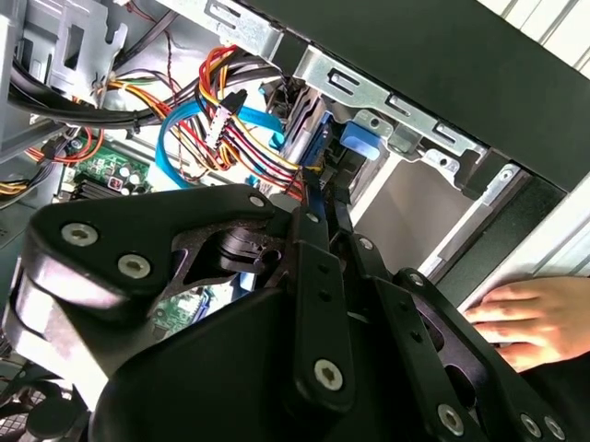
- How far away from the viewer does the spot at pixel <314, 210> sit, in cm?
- Approx. 13.0 cm.
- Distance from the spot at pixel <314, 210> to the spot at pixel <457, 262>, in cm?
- Approx. 8.3 cm.
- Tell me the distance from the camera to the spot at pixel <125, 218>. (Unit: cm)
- Approx. 7.8 cm.
